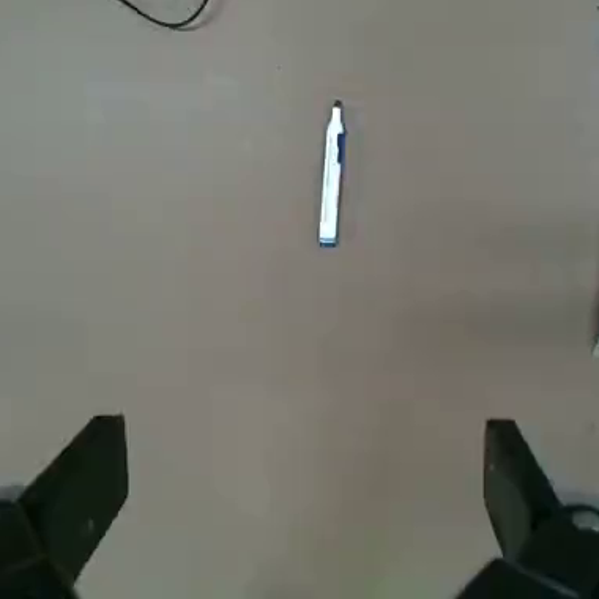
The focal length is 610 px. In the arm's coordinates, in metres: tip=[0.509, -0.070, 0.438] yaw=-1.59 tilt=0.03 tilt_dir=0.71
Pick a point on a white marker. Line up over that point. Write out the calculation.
White marker: at (336, 133)
Going straight down, the gripper lands at: (349, 234)
Error right in the picture ≈ -0.012 m
Error up in the picture ≈ 0.097 m
Picture right, in the arm's axes = (cos(yaw), sin(yaw)) = (cos(-1.59), sin(-1.59)) = (-0.019, -1.000)
Picture up, in the arm's axes = (-sin(yaw), cos(yaw)) = (1.000, -0.019)
Move = error right · picture right + error up · picture up = -0.012 · (-0.019, -1.000) + 0.097 · (1.000, -0.019) = (0.097, 0.010) m
Goal = tip + move = (0.509, -0.070) + (0.097, 0.010) = (0.606, -0.060) m
Length of the move = √(0.097² + 0.010²) = 0.098 m
Lined up before moving (within 0.02 m)? 0.098 ≥ 0.02, so no
